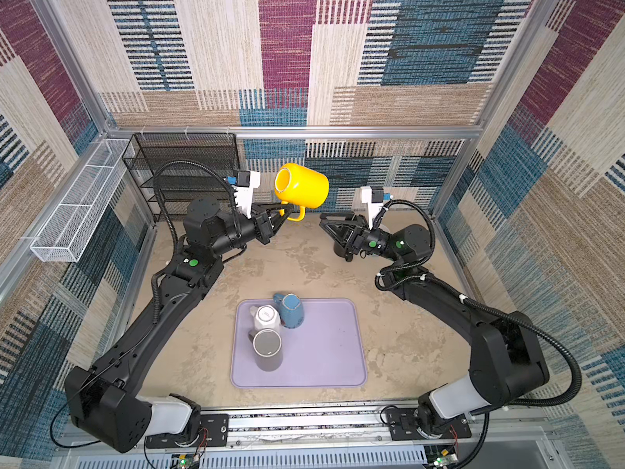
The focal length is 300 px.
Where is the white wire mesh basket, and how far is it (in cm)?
(65, 236), 71.6 cm
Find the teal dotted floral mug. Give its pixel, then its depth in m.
(290, 306), 0.853 m
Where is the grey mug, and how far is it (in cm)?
(266, 343), 78.0 cm
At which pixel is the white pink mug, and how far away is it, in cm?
(266, 316), 83.2 cm
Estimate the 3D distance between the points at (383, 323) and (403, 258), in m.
0.378
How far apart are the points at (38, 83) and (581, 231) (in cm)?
128.6
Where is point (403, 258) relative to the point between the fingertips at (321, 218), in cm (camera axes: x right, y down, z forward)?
16.8, 8.9, -4.7
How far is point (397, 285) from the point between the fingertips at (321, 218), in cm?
21.8
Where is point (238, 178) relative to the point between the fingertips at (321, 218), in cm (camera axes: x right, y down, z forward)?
-17.2, -6.6, -11.8
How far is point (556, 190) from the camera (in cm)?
71.2
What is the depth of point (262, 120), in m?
0.954
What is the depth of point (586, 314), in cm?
65.0
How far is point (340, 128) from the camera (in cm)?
96.9
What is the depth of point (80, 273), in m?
0.835
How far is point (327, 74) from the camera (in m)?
0.846
